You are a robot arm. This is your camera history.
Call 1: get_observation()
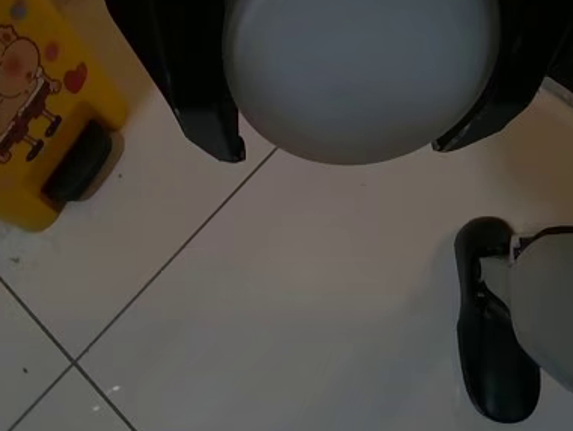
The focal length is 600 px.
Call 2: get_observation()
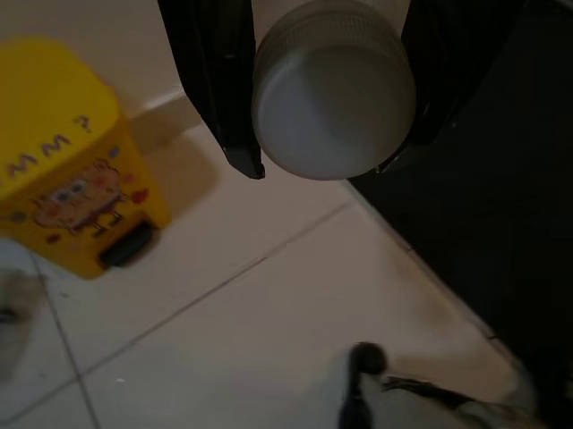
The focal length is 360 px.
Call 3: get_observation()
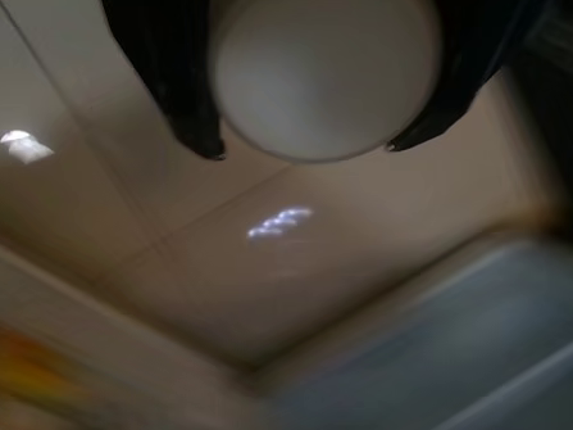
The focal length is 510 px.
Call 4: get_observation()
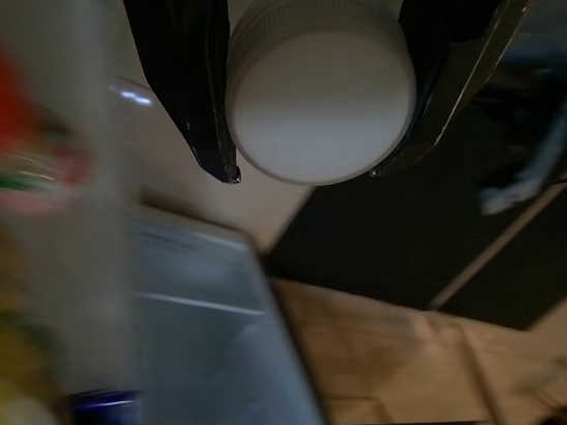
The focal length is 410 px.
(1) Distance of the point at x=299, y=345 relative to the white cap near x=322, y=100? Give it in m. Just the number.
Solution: 0.862
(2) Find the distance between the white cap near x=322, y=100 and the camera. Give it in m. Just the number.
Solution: 0.074
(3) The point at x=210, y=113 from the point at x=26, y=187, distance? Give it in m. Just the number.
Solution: 0.124
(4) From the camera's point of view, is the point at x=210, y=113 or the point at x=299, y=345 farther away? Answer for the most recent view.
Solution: point at x=299, y=345
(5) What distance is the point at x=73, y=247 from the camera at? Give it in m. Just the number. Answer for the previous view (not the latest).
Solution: 0.746
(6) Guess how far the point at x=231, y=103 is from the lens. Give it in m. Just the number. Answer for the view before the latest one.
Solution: 0.081
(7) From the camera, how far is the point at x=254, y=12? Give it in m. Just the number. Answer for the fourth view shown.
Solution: 0.077
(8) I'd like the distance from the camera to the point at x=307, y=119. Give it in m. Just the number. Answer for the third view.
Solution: 0.083
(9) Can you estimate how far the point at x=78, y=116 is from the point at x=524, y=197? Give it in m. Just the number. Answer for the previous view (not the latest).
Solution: 0.711
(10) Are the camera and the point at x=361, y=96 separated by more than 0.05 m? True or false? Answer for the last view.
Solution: true
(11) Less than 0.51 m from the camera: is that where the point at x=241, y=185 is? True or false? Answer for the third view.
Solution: false
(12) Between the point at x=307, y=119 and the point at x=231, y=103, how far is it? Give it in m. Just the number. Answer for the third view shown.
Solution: 0.012
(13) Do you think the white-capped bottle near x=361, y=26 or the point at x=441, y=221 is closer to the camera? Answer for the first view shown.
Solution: white-capped bottle near x=361, y=26
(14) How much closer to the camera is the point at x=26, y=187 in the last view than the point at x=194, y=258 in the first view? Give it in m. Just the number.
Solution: 0.482
